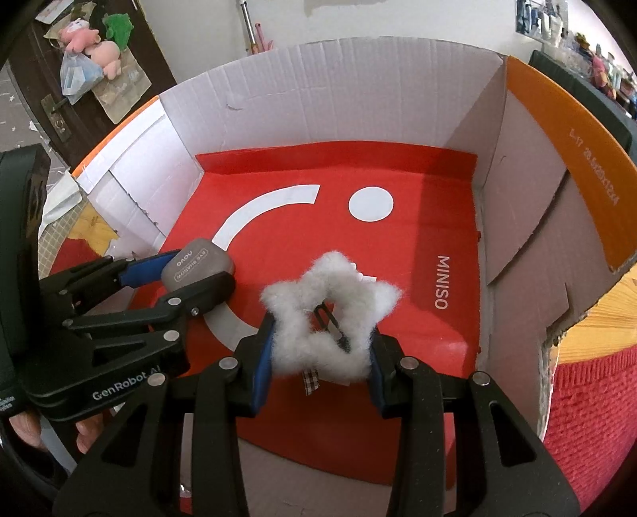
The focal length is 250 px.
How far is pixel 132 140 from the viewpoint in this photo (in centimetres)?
14.8

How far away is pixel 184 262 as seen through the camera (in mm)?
153

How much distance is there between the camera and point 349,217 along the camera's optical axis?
6.63 inches

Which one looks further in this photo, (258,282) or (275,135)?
(275,135)

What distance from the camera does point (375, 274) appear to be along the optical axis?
0.142m

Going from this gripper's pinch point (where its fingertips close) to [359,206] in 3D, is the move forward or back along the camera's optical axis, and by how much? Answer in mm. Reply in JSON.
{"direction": "forward", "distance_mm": 42}

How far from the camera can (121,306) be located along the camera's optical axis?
161mm

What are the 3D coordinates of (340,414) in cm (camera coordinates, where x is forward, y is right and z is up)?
(10.1, 1.2, -7.8)

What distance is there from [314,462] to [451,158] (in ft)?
0.671

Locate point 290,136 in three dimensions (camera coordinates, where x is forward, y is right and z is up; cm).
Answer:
(18.1, -2.1, 9.5)

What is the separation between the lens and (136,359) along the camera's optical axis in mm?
66

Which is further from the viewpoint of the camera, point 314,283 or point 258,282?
point 258,282

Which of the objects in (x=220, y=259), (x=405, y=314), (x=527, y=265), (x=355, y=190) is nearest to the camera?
(x=527, y=265)

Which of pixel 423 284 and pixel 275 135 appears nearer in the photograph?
pixel 423 284

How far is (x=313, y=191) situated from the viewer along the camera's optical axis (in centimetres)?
18.9

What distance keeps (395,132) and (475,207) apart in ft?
0.255

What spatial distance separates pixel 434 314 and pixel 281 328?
0.263ft

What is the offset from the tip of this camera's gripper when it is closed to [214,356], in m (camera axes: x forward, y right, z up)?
(0.003, -0.064, -0.026)

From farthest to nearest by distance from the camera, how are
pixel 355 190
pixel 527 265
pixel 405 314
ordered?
pixel 355 190 > pixel 405 314 > pixel 527 265

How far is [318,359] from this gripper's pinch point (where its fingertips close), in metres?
0.035

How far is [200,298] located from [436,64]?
19.2 cm

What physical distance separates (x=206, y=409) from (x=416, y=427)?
0.056 metres

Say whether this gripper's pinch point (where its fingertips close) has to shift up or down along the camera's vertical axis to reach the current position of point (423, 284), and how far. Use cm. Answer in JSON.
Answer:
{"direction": "up", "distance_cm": 1.9}

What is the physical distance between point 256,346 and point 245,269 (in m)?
0.087

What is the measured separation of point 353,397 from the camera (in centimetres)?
10.5

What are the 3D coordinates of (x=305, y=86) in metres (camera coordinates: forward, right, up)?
(0.143, -0.007, 0.117)

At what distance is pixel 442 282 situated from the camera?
0.128 m
